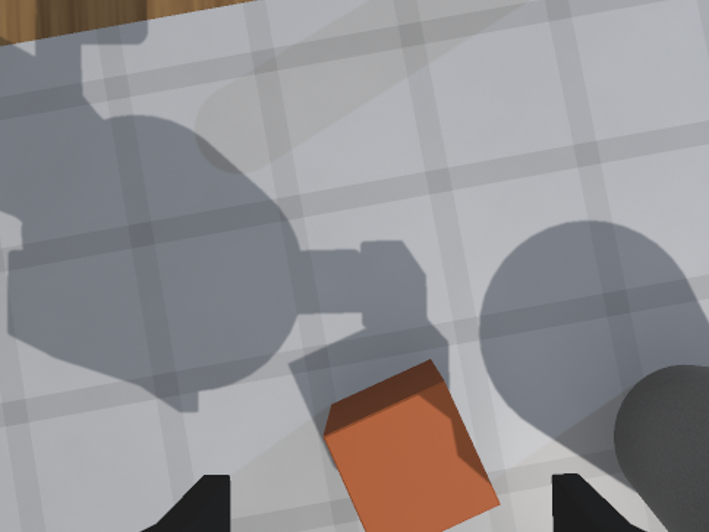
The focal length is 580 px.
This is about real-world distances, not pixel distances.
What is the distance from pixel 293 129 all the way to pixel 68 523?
0.569 ft

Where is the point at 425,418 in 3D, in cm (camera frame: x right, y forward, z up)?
(2.2, 18.2, -4.7)

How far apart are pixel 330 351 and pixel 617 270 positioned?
4.53 inches

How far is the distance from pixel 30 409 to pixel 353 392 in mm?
124

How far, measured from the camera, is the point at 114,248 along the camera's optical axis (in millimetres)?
226

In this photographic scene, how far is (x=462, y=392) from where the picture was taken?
0.22 meters

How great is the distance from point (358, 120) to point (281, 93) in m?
0.03

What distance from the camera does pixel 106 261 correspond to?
0.23m

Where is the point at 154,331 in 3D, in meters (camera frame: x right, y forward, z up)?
(-0.077, 0.226, -0.025)

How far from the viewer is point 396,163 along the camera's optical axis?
223mm

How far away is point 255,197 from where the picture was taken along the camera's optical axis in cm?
22.5

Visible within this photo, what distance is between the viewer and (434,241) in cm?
22.3

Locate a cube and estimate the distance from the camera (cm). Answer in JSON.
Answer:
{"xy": [407, 459], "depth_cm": 18.2}

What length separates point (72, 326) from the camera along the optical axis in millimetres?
227

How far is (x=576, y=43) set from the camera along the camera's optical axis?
221 mm
